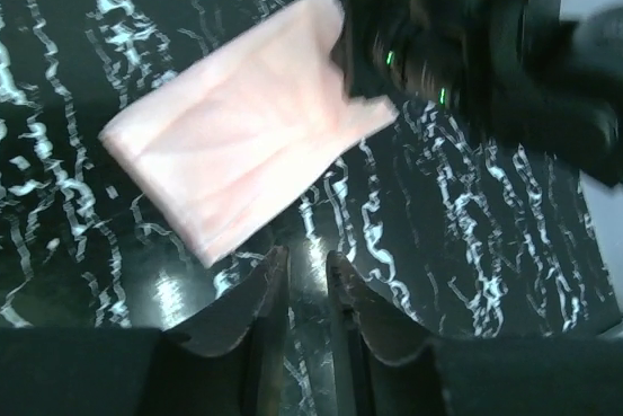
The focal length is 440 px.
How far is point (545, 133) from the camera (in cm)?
21.5
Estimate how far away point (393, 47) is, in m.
0.283
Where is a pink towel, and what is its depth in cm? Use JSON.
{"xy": [228, 142], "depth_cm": 38.7}
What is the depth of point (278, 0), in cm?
47.1
